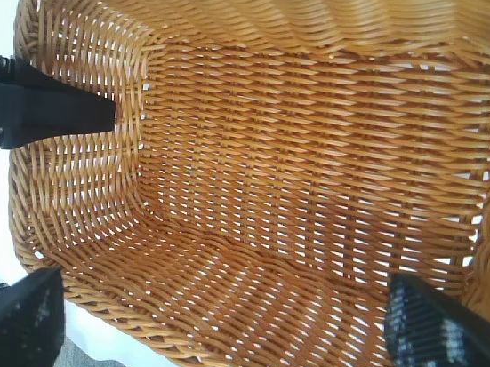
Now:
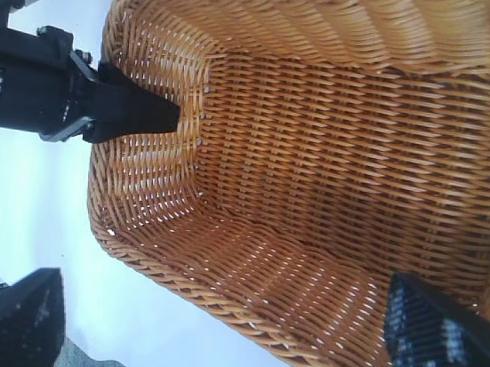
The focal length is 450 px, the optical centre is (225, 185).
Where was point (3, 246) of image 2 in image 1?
[3, 246]
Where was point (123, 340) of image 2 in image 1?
[123, 340]
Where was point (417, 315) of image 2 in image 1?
on the gripper
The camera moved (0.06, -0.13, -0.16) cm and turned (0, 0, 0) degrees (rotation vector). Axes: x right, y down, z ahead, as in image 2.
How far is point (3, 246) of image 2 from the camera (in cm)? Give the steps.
In image 1: (3, 246)
Lens distortion: small
Corrected for the turn = (3, 246) rotated by (0, 0, 0) degrees = (3, 246)
Parallax in x = 3 − 3 = 0 px, too small to triangulate
Depth ≈ 62.9 cm
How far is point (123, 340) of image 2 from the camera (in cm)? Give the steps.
In image 1: (123, 340)
Lens distortion: small
Corrected for the turn = (123, 340) rotated by (0, 0, 0) degrees = (123, 340)
Parallax in x = 123 − 123 = 0 px, too small to triangulate
Depth ≈ 46.6 cm
